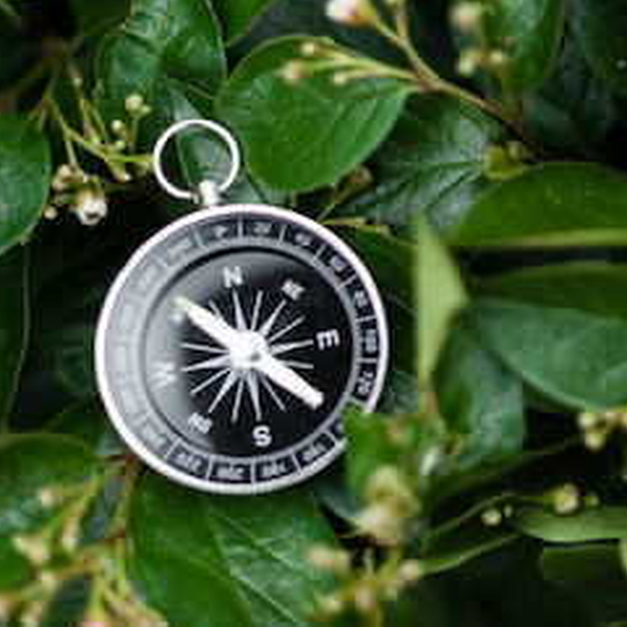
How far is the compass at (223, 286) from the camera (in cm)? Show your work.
Edges: (223, 124), (223, 495)
True span ~ 5.8 cm
Span in pixels = 495 - 124 = 371 px
Focal length ~ 4010 px
Distance = focal length * true span / span in pixels = 4010 * 5.8 / 371 = 62.7 cm
